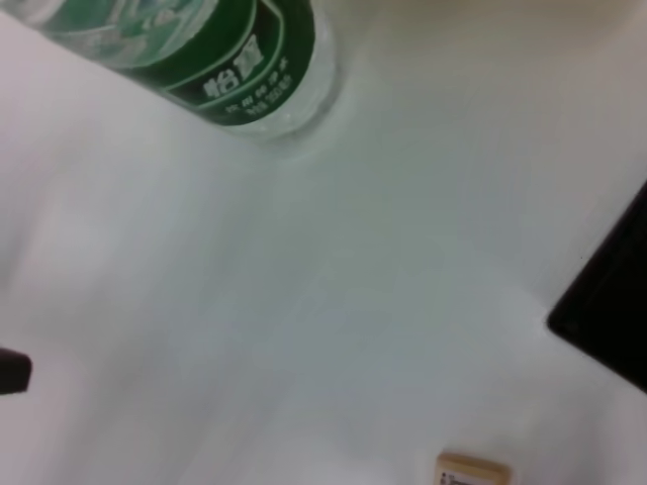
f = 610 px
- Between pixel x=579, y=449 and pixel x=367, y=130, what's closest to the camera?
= pixel x=579, y=449
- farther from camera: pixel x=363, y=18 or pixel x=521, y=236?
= pixel x=363, y=18
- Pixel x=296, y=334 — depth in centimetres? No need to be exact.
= 23
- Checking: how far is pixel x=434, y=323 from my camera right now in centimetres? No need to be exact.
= 21
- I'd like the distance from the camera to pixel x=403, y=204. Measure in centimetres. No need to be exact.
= 22
